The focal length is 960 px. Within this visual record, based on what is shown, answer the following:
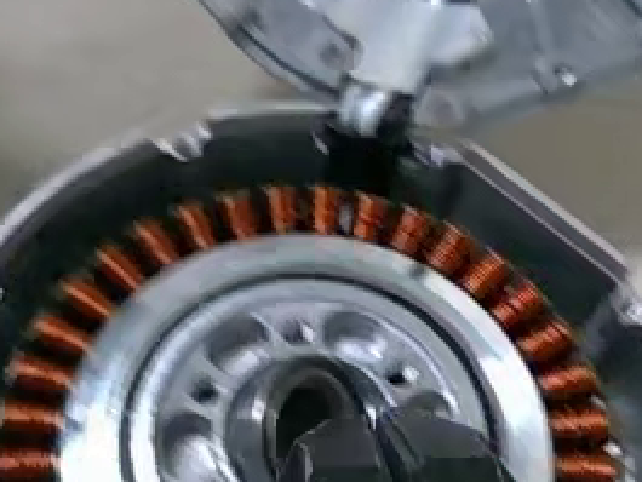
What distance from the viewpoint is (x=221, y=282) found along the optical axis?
0.118 metres

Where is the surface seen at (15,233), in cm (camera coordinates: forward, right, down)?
(12.4, -4.0, -0.1)

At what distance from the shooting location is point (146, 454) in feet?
0.355

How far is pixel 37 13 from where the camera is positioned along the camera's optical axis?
0.597 feet

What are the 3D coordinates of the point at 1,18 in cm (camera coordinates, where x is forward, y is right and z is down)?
(18.0, -6.0, -4.1)

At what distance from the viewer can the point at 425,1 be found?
0.453 feet

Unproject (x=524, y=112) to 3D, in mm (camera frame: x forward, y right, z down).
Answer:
(141, 29, -18)

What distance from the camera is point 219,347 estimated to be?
4.46 inches

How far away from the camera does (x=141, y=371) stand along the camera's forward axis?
113mm

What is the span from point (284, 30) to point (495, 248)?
4.2 centimetres

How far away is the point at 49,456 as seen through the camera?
0.371ft

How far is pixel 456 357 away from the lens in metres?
0.116

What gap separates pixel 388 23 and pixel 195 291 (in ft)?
0.157

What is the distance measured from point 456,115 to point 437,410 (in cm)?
4.4

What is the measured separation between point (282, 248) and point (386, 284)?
14 millimetres

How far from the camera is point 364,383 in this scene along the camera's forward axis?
11.2 cm

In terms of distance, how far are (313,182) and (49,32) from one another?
0.070 metres
